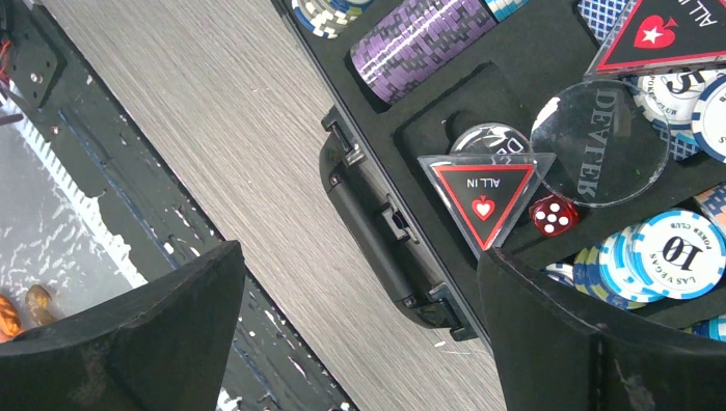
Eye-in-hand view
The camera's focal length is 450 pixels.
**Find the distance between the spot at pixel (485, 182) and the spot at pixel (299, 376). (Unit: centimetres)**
around 24.4 cm

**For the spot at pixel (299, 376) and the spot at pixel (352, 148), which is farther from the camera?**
the spot at pixel (299, 376)

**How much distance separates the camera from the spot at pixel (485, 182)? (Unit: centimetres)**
around 23.5 cm

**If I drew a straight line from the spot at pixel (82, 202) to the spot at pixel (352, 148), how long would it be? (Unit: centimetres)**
around 34.6 cm

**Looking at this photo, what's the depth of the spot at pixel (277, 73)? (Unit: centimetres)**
around 33.7 cm

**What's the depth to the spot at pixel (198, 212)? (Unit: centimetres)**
around 39.8 cm

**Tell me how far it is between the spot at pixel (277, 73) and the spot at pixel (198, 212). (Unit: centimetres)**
around 14.6 cm

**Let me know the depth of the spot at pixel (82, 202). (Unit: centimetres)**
around 46.3 cm

